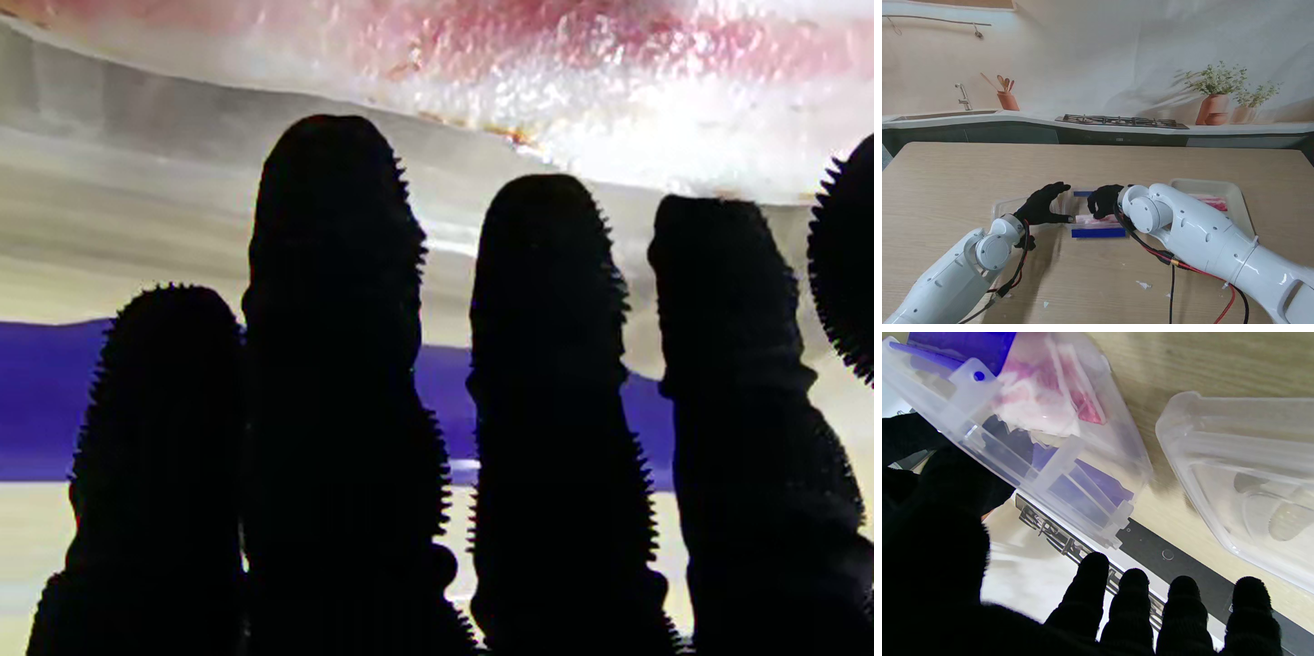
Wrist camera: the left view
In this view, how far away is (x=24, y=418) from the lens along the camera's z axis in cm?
16.6

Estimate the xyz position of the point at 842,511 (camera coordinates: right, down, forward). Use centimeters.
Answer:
(4.5, 2.1, 10.8)

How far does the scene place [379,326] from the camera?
0.357 ft

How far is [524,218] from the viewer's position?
12.1 centimetres

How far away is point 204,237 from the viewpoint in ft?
0.65

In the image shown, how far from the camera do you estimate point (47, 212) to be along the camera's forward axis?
18.5cm

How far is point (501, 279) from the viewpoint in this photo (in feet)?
0.39

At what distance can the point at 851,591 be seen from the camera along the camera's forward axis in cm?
10.3

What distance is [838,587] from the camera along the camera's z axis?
102 mm

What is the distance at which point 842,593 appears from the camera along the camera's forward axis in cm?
10.2
